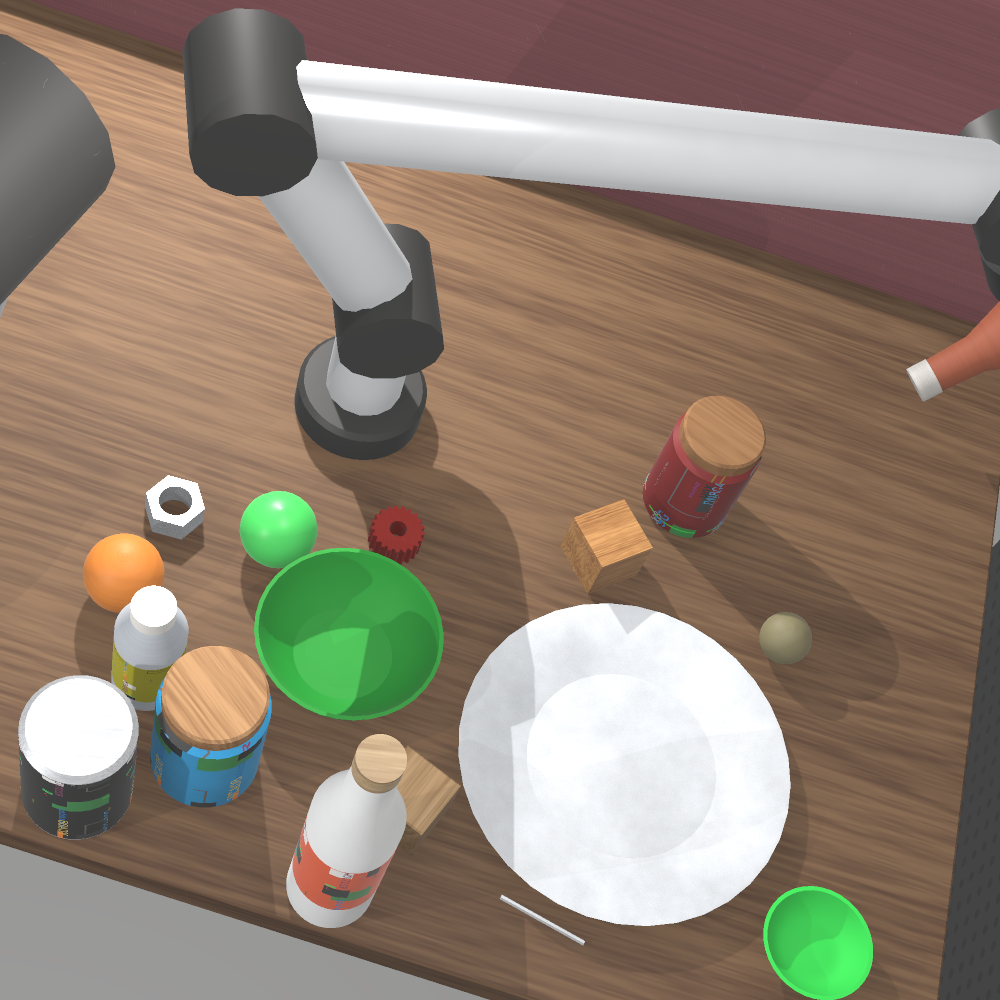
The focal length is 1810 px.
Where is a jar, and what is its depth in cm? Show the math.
Pixel: (704, 466)
Endpoints: (668, 531), (741, 402)
Size in the image = √((741 - 668)² + (531 - 402)²) = 148 px
Physical size ≈ 12.1 cm
Distance = focal length × physical size / size in the image = 1810 × 12.1 / 148 = 148.0 cm
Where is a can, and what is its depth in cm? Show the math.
Pixel: (77, 756)
Endpoints: (19, 757), (135, 757)
Size in the image = 135 - 19 = 116 px
Physical size ≈ 7.1 cm
Distance = focal length × physical size / size in the image = 1810 × 7.1 / 116 = 110.8 cm
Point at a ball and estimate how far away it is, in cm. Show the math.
Pixel: (121, 570)
Endpoints: (87, 590), (155, 548)
Size in the image = √((155 - 87)² + (590 - 548)²) = 80 px
Physical size ≈ 5.5 cm
Distance = focal length × physical size / size in the image = 1810 × 5.5 / 80 = 124.4 cm
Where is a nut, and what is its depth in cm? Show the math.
Pixel: (178, 493)
Endpoints: (146, 499), (203, 515)
Size in the image = √((203 - 146)² + (515 - 499)²) = 59 px
Physical size ≈ 4.3 cm
Distance = focal length × physical size / size in the image = 1810 × 4.3 / 59 = 131.9 cm
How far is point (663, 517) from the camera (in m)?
1.42
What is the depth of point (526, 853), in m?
1.26
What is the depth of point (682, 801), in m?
1.32
